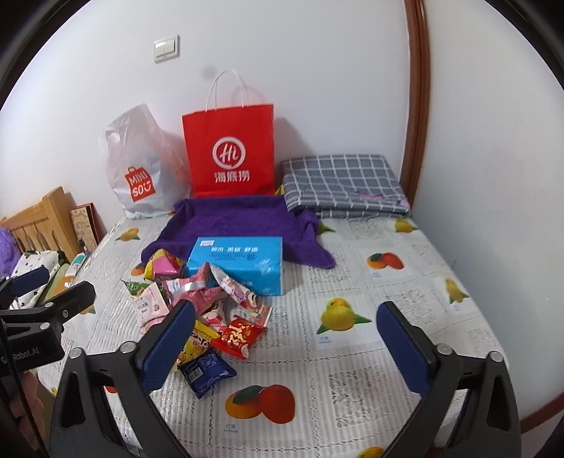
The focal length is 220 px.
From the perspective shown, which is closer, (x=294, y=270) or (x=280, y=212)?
(x=294, y=270)

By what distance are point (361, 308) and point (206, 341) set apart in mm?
236

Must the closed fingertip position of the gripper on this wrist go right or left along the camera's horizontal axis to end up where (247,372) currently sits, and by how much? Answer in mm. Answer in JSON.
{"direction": "left", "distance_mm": 51}

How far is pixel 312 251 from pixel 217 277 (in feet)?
0.599

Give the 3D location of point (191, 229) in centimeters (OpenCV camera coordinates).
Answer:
(-23.1, -2.4, 49.2)

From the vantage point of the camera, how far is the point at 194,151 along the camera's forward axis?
48.7 centimetres

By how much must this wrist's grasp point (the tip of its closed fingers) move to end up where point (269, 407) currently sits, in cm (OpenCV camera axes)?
(-2.1, 16.0, 7.0)

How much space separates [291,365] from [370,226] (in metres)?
0.388

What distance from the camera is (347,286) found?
0.357 m

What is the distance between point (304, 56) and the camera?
0.461 m

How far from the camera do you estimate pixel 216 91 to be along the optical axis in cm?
50.4

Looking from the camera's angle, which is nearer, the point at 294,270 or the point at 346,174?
the point at 294,270

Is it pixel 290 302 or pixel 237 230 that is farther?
pixel 237 230

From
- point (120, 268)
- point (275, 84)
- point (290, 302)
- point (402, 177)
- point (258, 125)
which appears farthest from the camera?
point (402, 177)

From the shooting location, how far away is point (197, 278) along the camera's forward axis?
0.922 feet

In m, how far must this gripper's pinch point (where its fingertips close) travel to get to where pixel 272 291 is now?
0.213

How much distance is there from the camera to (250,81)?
50.0 cm

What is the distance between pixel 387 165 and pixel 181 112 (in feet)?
2.194

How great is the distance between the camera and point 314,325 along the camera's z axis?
0.297 meters

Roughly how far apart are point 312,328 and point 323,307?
4.5 cm

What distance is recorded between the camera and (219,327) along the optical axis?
0.281 meters

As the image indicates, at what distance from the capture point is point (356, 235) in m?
0.483

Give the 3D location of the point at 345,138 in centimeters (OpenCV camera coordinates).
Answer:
(18.7, -32.2, 61.9)

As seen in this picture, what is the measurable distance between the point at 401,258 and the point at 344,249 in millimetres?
126

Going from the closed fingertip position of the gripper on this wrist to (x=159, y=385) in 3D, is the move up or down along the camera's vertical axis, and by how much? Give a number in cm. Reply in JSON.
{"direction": "down", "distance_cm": 2.3}

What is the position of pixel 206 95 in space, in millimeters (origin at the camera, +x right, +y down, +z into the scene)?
(-236, -428, 508)

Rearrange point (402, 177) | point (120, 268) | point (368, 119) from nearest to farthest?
1. point (120, 268)
2. point (368, 119)
3. point (402, 177)
